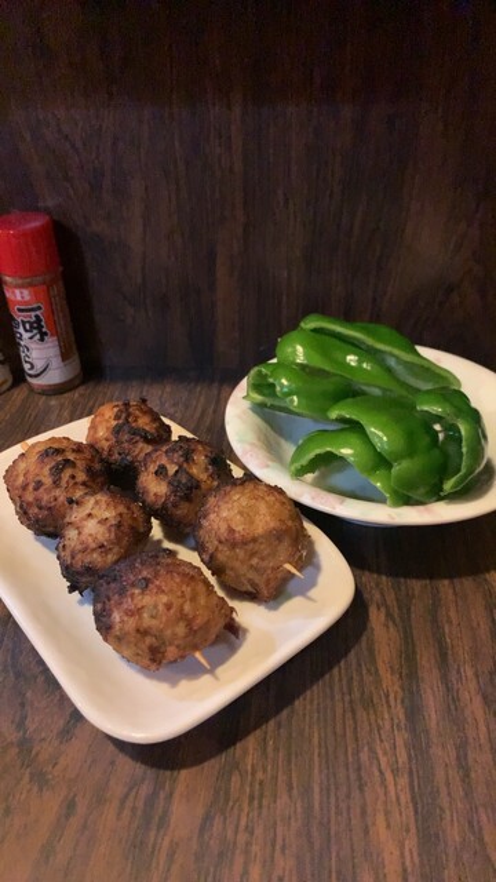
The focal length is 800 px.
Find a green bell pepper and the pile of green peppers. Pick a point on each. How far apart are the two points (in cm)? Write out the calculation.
Green bell pepper: at (383, 349), depth ≈ 37.0 cm
Pile of green peppers: at (374, 408), depth ≈ 33.2 cm
Difference across the image ≈ 3.1 cm
Depth difference = 37.0 - 33.2 = 3.8 cm
Total distance = √(difference across the image² + depth difference²) = √(3.1² + 3.8²) = 4.9 cm
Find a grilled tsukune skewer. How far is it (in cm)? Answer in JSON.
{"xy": [159, 609], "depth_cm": 27.0}
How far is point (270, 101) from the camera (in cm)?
36.3
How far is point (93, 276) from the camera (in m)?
0.43
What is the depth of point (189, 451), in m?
0.34
